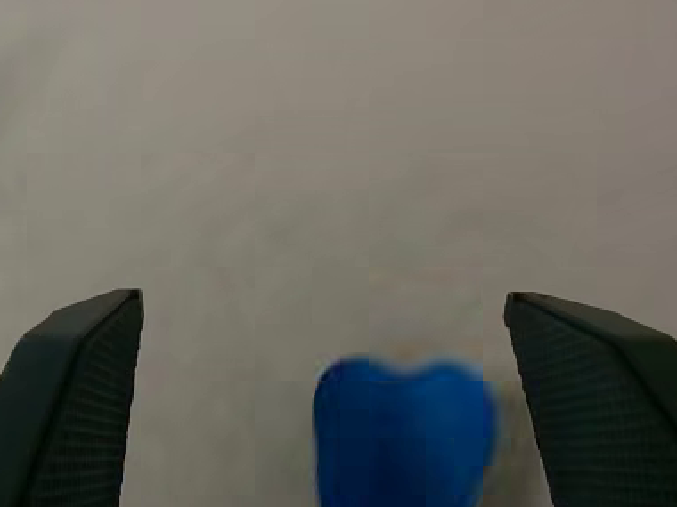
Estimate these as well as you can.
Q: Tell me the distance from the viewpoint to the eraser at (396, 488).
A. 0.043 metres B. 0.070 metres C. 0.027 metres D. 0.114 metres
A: D. 0.114 metres
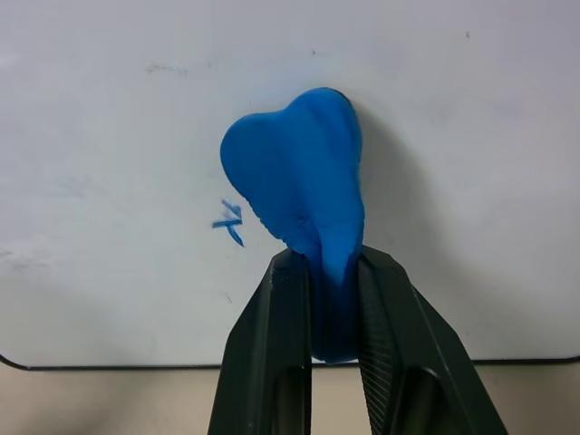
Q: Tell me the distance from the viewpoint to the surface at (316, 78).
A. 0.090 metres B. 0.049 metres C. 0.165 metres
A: A. 0.090 metres
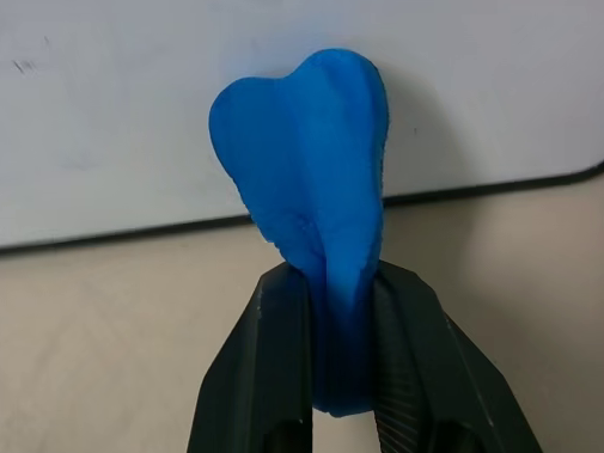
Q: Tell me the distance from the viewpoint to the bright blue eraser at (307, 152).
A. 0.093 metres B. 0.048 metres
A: A. 0.093 metres
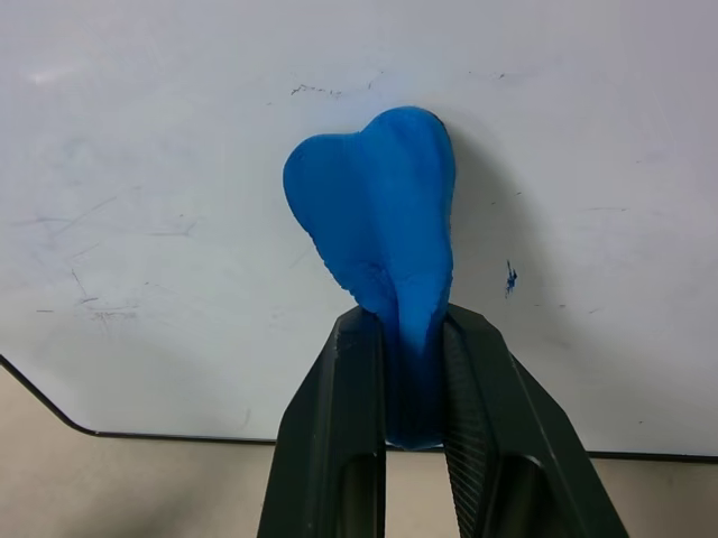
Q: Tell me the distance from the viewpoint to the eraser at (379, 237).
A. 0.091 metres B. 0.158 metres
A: A. 0.091 metres
